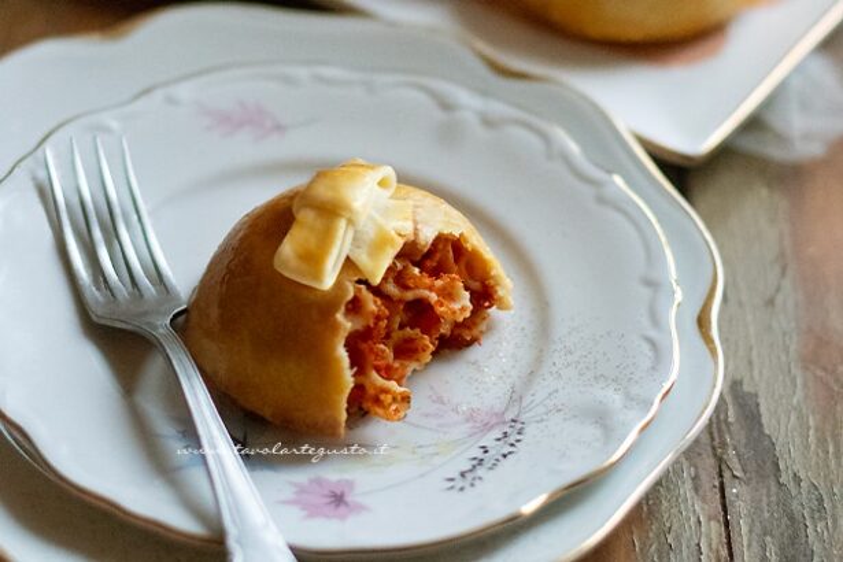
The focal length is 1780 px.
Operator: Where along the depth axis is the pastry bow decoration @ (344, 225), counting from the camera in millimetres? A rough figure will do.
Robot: 455
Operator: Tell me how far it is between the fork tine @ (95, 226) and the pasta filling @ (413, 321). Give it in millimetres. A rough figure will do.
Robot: 96
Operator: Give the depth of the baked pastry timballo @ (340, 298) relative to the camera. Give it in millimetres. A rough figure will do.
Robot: 452
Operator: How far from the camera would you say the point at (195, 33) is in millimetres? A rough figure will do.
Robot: 598
